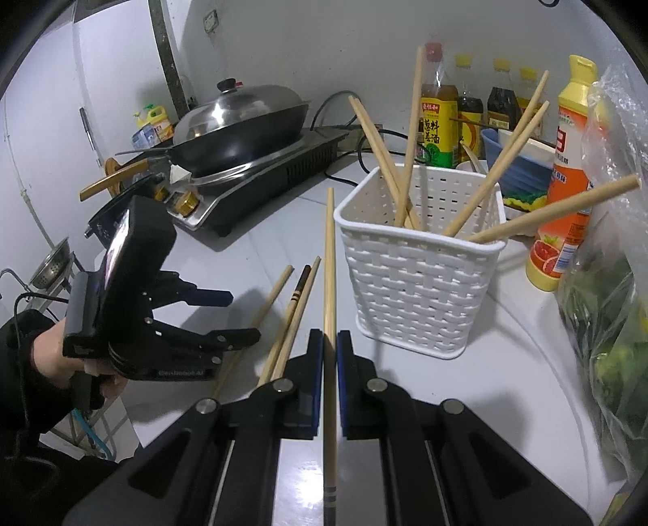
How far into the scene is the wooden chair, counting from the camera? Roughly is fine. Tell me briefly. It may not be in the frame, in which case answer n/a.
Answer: n/a
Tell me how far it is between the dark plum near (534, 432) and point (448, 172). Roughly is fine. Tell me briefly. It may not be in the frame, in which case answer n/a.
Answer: n/a
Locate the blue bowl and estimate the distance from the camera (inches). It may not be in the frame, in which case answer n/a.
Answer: (522, 170), 8 inches
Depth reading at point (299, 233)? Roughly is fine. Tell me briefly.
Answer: Roughly 14 inches.
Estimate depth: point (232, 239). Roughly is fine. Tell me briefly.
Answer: Somewhere near 15 inches.
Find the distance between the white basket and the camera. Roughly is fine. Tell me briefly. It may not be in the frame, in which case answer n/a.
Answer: The depth is 6 inches.
